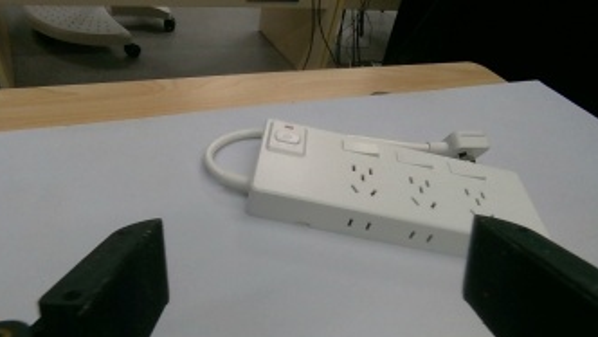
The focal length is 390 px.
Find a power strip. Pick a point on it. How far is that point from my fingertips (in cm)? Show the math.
Where the fingertips would meet: pixel (311, 238), depth ≈ 11.2 cm
Power strip: pixel (361, 186), depth ≈ 27.3 cm
Ahead = object depth - fingertip depth = 27.3 - 11.2 = 16.1 cm
Right of the fingertips ≈ 5.0 cm
Down from the fingertips ≈ -2.7 cm
Distance = √(ahead² + right² + down²) = √(16.1² + 5.0² + (-2.7)²) = 17.1 cm
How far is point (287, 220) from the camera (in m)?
0.269
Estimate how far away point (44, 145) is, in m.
0.282
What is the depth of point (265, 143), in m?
0.288
